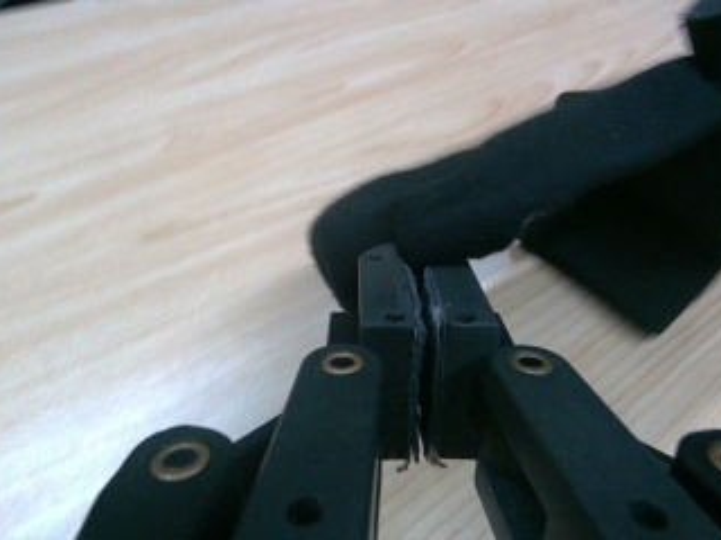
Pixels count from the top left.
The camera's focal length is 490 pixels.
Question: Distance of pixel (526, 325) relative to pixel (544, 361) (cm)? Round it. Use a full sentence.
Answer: distance from pixel (544, 361) to pixel (526, 325) is roughly 13 centimeters

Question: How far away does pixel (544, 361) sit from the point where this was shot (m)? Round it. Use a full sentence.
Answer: The range from the camera to pixel (544, 361) is 0.07 meters.

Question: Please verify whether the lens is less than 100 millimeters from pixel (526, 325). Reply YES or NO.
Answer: NO

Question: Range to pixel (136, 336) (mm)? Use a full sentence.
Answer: Pixel (136, 336) sits 188 millimeters from the camera.

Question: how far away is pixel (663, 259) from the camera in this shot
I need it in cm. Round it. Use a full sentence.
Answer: The camera sees pixel (663, 259) at a depth of 21 centimeters.

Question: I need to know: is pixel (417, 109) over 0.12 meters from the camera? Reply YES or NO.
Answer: YES

